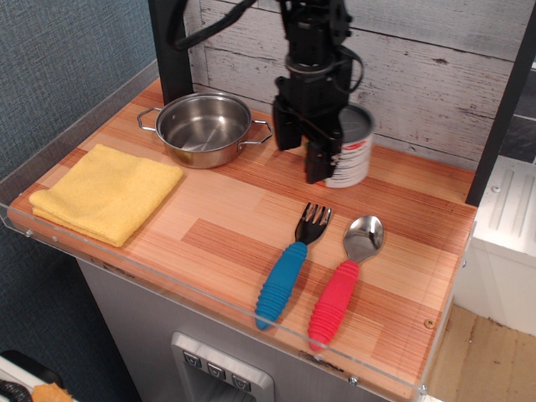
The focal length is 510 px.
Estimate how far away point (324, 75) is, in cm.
41.0
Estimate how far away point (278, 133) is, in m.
0.488
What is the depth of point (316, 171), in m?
0.442
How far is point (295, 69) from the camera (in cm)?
39.9
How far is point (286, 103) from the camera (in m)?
0.471
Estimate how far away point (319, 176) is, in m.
0.460
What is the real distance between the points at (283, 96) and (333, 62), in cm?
7.5
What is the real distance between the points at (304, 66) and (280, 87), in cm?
6.4
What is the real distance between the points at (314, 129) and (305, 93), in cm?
4.1
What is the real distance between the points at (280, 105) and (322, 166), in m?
0.070
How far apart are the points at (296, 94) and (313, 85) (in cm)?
2.1
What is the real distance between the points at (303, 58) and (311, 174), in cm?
10.3
